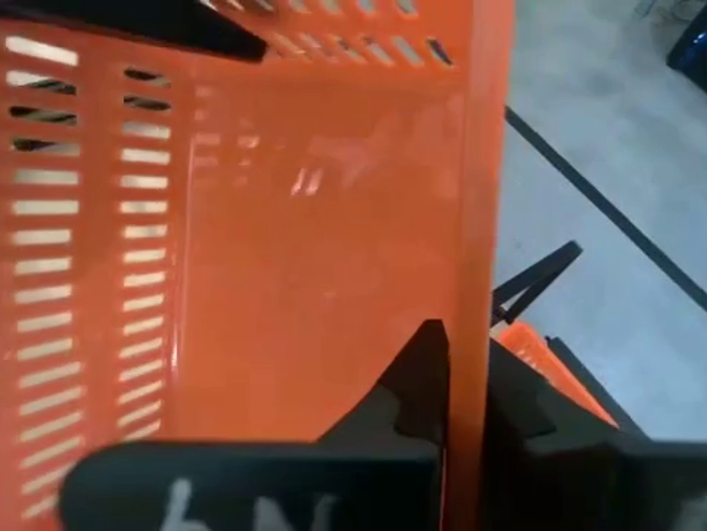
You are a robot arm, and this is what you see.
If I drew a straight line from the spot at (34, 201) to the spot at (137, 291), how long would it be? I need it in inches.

2.0

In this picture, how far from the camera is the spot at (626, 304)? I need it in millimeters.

1487

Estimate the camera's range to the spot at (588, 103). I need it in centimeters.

194.8

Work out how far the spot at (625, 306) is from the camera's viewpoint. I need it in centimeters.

148.3

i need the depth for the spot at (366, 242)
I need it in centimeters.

18.0

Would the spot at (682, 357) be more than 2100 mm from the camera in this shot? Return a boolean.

False

